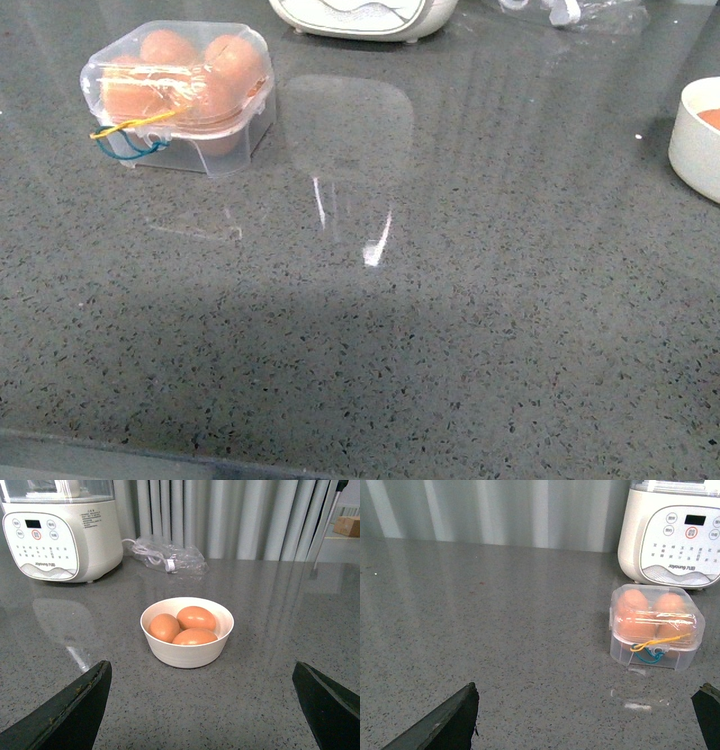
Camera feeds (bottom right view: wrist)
I need to line up with the box near <655, 628>. How far sideways? Use a full sentence.
The lateral move that lines the hand up with the box near <655, 628> is 9.4 centimeters right.
Tell the distance of the fingers tips to the white appliance near <685, 533>. Use a full sentence.
Measured at the fingertips, my distance to the white appliance near <685, 533> is 43.7 centimeters.
After a 8 centimeters push forward along its pointing axis, is the end effector still shy of the box near <655, 628>? Yes or no?
yes
